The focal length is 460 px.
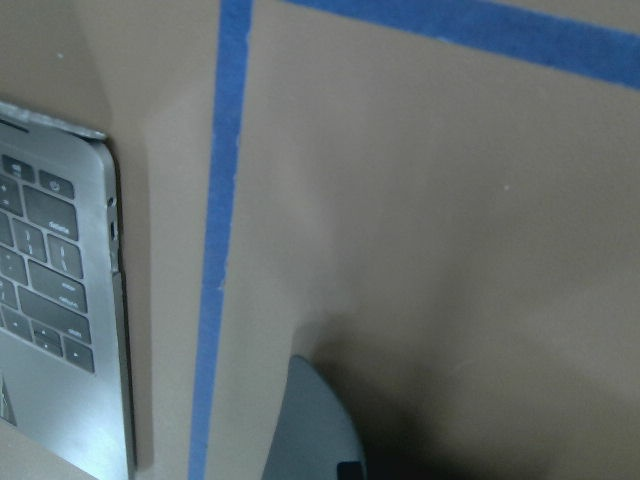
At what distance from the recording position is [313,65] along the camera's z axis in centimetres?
12.2

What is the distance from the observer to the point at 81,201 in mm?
168

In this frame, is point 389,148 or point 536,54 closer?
point 536,54

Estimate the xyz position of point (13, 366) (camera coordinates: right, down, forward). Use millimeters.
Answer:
(-163, 68, 244)

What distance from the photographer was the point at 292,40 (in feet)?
0.40

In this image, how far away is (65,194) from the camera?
17.0cm

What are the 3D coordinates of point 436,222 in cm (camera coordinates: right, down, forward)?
(3.2, -0.4, 12.8)

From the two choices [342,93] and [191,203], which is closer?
[342,93]

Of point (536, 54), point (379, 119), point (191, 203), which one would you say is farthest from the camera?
point (191, 203)

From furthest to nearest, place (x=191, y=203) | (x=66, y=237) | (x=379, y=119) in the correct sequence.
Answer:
(x=66, y=237)
(x=191, y=203)
(x=379, y=119)

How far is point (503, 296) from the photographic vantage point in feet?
0.43

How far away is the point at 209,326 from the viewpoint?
0.18m

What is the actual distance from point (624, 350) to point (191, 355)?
0.16 metres

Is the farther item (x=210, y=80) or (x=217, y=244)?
(x=217, y=244)

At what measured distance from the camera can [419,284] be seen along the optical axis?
5.46 inches

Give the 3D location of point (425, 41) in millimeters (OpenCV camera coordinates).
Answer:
(25, -47, 109)

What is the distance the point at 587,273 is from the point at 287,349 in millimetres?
103

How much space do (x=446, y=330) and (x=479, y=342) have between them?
10mm

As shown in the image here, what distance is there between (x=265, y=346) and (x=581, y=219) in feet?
0.38

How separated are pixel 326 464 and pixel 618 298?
11.3 centimetres

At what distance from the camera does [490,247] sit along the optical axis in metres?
0.12

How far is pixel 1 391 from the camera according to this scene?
26.5cm

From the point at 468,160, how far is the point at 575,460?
103 millimetres
